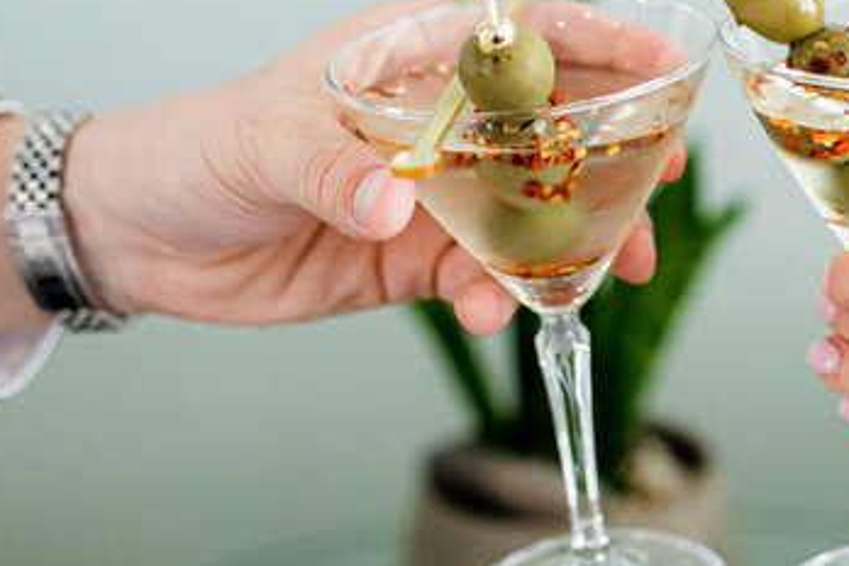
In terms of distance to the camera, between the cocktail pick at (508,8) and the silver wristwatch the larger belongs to the silver wristwatch.
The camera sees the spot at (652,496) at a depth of 0.879 metres.
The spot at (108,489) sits 1.155 metres from the camera.
